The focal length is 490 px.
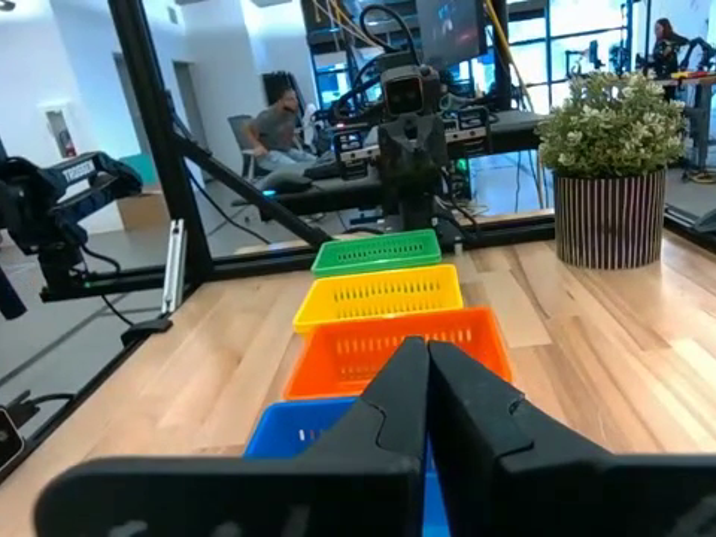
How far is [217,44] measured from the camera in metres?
4.537

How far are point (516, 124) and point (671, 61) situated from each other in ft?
12.678

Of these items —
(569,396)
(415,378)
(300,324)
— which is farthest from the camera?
(300,324)

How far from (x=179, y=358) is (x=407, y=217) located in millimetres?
378

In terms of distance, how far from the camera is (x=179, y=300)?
2.327 feet

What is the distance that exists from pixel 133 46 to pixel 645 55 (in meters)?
4.354

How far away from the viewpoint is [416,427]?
0.066 metres

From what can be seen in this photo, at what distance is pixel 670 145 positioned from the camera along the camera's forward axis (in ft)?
1.718

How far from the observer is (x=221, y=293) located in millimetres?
735

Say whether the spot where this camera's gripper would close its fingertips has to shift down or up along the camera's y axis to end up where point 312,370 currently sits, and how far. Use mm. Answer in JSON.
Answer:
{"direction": "down", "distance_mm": 61}

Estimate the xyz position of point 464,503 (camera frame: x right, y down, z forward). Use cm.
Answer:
(1.7, 3.7, 7.5)

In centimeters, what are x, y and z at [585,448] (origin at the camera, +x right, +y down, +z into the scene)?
(2.8, 2.2, 5.8)

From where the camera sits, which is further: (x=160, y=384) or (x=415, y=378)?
(x=160, y=384)

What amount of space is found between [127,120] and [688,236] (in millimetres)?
5408

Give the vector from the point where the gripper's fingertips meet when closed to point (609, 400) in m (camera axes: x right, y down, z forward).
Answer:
(0.176, 0.082, 0.251)

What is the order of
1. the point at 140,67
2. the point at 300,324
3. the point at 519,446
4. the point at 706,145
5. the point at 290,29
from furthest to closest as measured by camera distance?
the point at 290,29
the point at 706,145
the point at 140,67
the point at 300,324
the point at 519,446

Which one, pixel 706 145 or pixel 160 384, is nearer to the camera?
pixel 160 384

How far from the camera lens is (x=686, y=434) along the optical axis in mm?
315

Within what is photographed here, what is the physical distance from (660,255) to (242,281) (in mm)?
593

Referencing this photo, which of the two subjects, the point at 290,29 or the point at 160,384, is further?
the point at 290,29

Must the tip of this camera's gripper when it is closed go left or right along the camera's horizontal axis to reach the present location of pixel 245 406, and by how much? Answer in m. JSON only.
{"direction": "left", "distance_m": 0.118}

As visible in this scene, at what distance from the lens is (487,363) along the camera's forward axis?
1.213 feet

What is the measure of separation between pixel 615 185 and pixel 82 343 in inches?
113.31

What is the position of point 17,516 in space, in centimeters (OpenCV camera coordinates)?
(-24.2, 17.7, 35.7)

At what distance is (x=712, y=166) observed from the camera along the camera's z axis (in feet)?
11.096

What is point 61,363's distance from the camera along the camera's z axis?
2545 mm

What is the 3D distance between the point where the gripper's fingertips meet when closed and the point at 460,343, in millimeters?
326
